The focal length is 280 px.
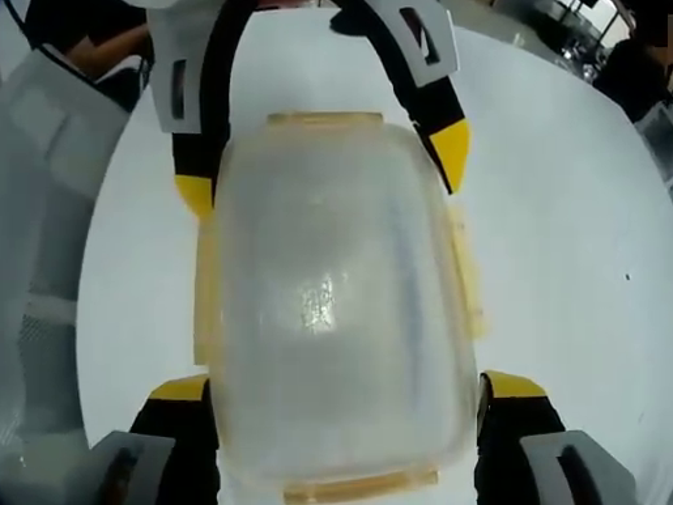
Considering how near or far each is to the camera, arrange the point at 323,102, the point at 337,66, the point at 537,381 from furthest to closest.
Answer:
the point at 337,66
the point at 323,102
the point at 537,381

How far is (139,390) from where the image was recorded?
0.14 metres

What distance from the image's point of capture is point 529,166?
235 mm

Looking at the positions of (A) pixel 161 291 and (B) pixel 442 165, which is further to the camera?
(A) pixel 161 291

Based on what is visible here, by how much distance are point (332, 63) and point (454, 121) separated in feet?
0.77

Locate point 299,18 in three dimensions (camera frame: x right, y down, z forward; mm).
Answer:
(-59, -357, 310)

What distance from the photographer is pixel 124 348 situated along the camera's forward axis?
0.493 ft

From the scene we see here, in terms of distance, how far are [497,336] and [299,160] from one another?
0.18 meters

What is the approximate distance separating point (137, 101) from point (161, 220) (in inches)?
7.67

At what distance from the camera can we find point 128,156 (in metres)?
0.20

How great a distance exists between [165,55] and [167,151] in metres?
0.17

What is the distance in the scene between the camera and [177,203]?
19.1 centimetres

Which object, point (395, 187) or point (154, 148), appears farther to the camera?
point (154, 148)

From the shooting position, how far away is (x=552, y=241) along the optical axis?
205mm

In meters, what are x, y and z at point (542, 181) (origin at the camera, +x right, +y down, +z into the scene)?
(0.222, -0.076, 0.231)

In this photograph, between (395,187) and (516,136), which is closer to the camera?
(395,187)

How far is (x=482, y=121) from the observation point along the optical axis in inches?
9.86

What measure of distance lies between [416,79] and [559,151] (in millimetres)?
315

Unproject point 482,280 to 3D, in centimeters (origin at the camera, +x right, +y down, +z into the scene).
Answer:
(10.9, 2.2, 18.7)

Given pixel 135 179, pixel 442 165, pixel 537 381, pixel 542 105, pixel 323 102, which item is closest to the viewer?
pixel 442 165

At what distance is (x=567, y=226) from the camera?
21.4 centimetres

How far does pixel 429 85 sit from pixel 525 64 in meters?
0.50

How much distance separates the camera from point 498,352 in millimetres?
168
